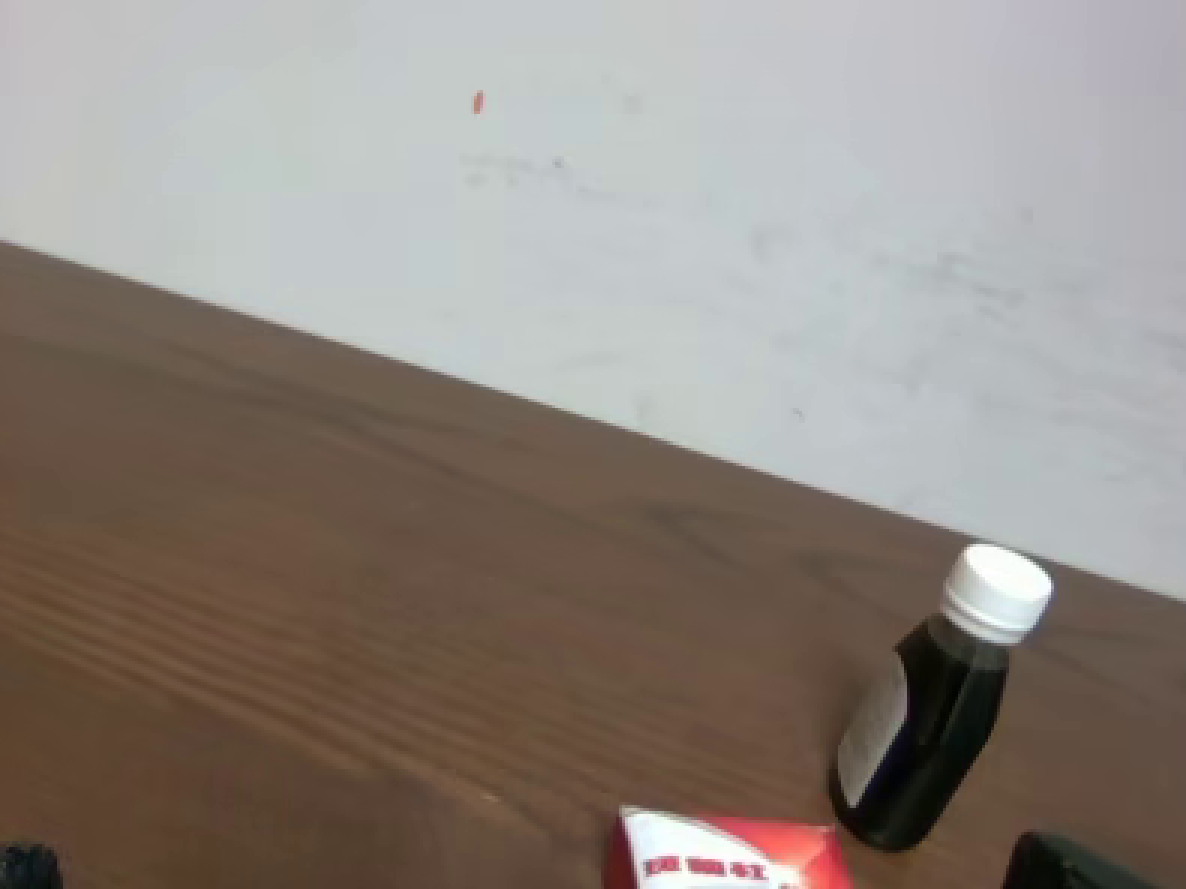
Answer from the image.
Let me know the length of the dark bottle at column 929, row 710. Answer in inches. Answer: 4.5 in.
